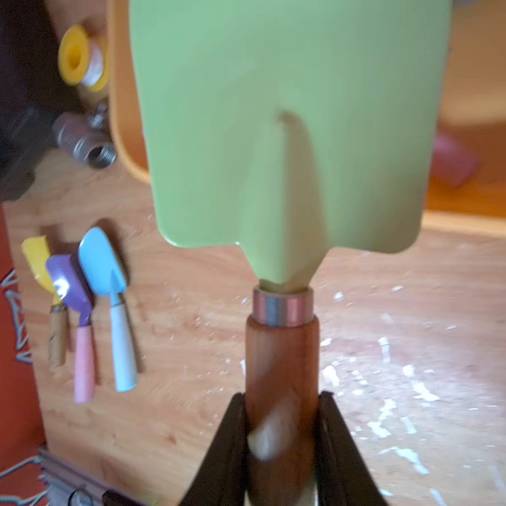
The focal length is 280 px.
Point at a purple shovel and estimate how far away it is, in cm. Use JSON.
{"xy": [74, 292], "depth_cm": 41.1}
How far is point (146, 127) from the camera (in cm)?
7.2
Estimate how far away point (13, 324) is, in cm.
53.7
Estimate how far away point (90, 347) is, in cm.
42.8
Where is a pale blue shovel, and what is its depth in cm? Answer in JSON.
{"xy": [99, 260], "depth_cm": 38.1}
